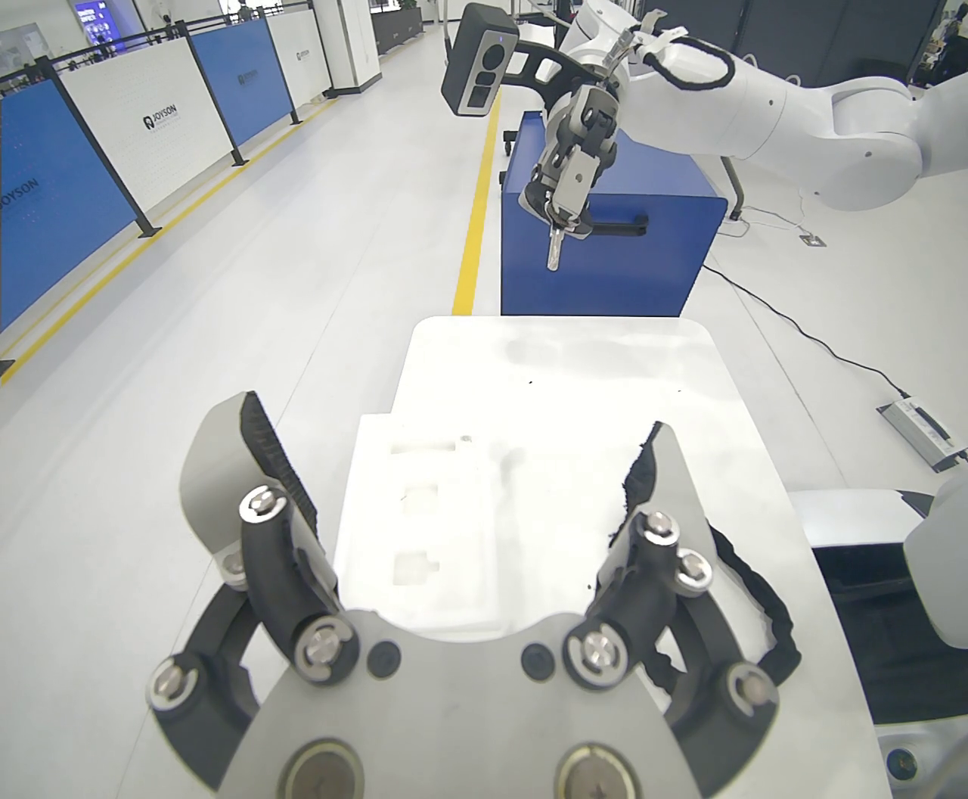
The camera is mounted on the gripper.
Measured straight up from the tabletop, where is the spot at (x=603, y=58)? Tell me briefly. It's 44.2 cm up.
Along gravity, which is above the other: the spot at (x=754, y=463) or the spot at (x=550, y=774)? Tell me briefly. It's the spot at (x=550, y=774).
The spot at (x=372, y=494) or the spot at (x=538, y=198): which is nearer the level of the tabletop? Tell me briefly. The spot at (x=372, y=494) is lower.
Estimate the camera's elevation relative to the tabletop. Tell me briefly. It's 48.0 cm up.
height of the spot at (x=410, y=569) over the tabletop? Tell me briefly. It's 2.8 cm up.
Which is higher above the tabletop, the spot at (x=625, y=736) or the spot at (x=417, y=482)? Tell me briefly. The spot at (x=625, y=736) is higher.
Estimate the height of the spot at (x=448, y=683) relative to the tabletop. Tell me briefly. Its height is 41.2 cm.
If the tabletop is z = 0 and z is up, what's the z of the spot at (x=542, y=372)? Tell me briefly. It's 0.0 cm up.
